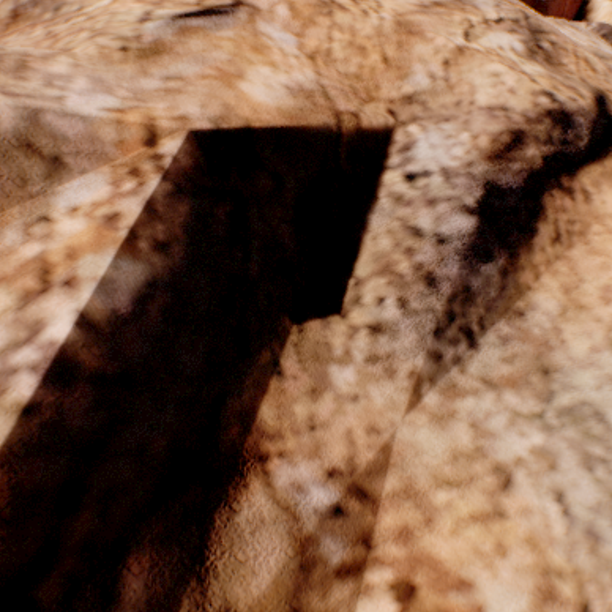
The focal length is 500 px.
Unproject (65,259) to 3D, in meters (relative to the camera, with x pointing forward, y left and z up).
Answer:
(2.95, 1.39, 0.29)

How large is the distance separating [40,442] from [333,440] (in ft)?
6.29

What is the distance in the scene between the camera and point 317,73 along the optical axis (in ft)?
16.1

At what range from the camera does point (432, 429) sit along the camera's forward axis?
4.03 meters

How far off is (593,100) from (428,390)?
158 inches

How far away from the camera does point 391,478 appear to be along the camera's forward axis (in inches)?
148

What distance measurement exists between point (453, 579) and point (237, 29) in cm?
495

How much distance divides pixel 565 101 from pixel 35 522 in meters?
5.81

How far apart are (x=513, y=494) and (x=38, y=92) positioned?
4.50m

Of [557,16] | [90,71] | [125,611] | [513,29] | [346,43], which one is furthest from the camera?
[557,16]

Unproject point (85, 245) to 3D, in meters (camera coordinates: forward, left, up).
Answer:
(3.01, 1.30, 0.38)

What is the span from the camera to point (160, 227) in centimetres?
329

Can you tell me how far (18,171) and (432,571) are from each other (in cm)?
375

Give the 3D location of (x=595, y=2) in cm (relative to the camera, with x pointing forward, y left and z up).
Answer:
(3699, -2326, 2437)

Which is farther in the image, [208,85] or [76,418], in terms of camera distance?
[208,85]

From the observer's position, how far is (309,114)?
4.45 metres

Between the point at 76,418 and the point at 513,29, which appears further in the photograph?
the point at 513,29

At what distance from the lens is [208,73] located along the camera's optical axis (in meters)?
4.19

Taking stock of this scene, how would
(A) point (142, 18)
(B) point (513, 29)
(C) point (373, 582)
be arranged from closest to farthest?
(C) point (373, 582), (A) point (142, 18), (B) point (513, 29)

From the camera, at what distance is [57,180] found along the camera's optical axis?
3.38 m

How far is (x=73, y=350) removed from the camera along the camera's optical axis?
2664 millimetres

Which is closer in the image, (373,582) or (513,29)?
(373,582)

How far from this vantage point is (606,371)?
4.11 m
